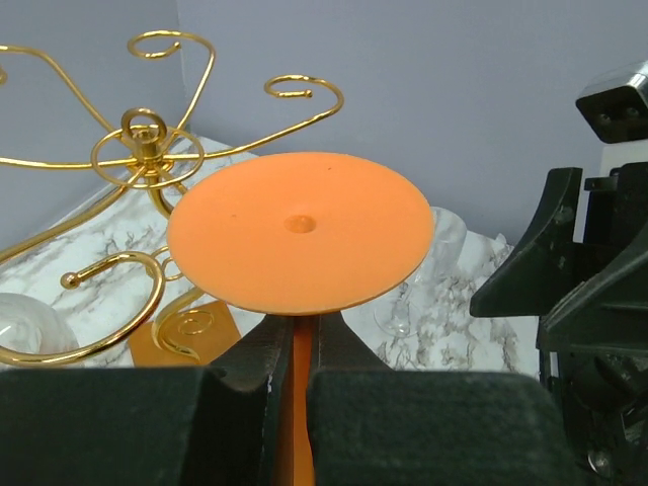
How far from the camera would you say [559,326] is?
0.19 metres

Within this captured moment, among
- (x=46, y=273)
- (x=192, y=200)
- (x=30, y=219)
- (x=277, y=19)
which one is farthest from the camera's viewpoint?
(x=277, y=19)

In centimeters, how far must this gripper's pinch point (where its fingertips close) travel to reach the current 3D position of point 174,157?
12.3

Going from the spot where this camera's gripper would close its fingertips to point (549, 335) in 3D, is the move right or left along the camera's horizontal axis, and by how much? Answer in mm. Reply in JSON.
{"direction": "right", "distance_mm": 115}

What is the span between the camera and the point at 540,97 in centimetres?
57.6

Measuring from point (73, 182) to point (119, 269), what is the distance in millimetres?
177

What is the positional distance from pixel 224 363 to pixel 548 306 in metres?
0.25

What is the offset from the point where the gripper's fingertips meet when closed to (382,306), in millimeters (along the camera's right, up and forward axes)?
(85, -64, 419)

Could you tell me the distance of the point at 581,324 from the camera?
19.3cm

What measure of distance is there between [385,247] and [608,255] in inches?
8.38

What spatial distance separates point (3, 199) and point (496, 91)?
2.298 feet

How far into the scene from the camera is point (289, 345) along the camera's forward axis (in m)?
0.09

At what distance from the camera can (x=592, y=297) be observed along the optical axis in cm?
19.2

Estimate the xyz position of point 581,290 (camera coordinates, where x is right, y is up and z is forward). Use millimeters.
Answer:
(128, -21, 197)

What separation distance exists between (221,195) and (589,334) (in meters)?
0.19

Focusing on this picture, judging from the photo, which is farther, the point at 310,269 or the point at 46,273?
the point at 46,273

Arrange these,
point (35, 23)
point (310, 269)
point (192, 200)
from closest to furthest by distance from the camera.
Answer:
1. point (310, 269)
2. point (192, 200)
3. point (35, 23)

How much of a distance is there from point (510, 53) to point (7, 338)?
2.090ft

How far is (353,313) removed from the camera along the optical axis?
552 mm

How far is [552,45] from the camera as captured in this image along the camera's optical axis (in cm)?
53.0

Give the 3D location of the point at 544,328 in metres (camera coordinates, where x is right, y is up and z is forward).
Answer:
(0.107, -0.040, 0.194)

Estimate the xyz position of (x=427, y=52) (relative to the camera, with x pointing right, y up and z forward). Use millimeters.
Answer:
(150, 293, 590)

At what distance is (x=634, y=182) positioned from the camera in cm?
23.0

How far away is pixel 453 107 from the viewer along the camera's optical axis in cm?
62.9

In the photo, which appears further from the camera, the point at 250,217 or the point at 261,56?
the point at 261,56

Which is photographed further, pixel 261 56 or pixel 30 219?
pixel 261 56

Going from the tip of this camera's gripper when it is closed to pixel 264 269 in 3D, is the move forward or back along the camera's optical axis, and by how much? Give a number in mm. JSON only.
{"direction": "back", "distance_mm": 51}
